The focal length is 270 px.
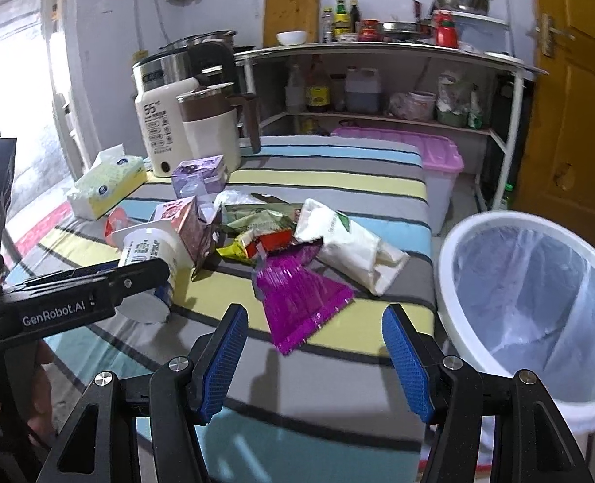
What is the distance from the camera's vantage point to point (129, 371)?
0.506 feet

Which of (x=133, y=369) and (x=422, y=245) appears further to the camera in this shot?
(x=422, y=245)

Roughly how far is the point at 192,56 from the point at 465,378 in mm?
505

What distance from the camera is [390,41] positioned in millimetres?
774

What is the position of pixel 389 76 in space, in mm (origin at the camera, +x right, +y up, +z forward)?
(427, 792, 1074)

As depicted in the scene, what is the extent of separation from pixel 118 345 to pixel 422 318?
0.234m

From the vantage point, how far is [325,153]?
42.1 cm

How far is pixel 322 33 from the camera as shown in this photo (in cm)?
104.5

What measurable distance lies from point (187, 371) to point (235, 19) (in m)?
1.732

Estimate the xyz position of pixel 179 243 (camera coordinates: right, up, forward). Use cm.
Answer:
(-10.2, -0.2, 22.0)

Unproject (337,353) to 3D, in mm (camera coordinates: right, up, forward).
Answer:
(24, -70, 160)

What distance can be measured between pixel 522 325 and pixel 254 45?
5.046 ft

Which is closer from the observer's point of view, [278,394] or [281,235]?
[278,394]

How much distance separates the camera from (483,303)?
0.901ft

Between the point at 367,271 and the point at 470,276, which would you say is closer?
the point at 367,271

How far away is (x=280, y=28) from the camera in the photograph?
1073 mm

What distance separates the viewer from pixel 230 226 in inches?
10.06

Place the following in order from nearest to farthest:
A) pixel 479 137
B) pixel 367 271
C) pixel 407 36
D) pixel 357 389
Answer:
pixel 357 389 < pixel 367 271 < pixel 407 36 < pixel 479 137

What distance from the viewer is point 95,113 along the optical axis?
968 millimetres

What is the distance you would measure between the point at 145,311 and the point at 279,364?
0.353 feet

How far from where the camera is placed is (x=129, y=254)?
7.11 inches

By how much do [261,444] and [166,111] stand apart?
449 millimetres

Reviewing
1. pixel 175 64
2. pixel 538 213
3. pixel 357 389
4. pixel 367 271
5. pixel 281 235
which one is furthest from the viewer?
pixel 538 213
